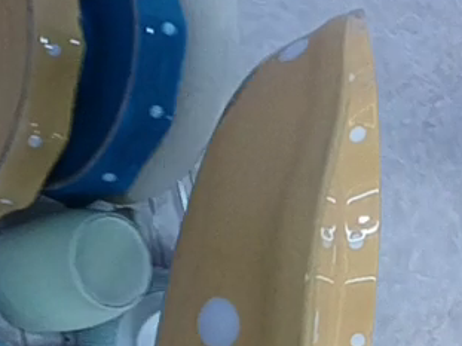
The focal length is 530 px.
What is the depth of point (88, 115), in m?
0.301
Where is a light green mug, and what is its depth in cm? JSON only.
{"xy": [67, 271], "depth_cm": 27.7}
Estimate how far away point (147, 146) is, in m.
0.296
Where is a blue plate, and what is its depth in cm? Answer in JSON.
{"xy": [134, 21], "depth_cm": 28.0}
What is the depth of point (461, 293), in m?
0.536
